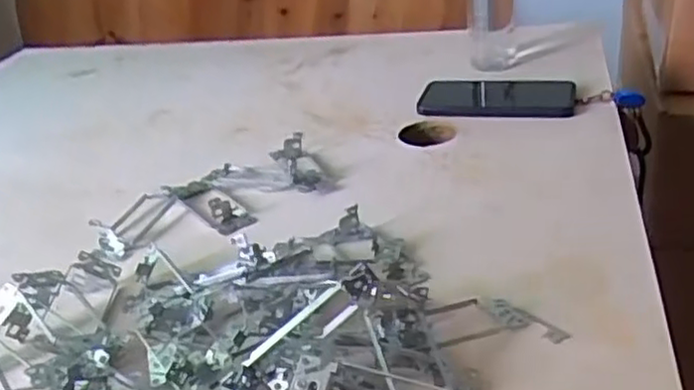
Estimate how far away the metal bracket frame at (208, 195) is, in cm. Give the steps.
Edge pixels: (107, 255), (323, 169)
True size ~ 21.0 cm
Size in pixels = sqrt((323 - 107)**2 + (255 - 169)**2) = 232 px
Focal length ~ 680 px
Distance = focal length * true size / size in pixels = 680 * 21.0 / 232 = 61.6 cm
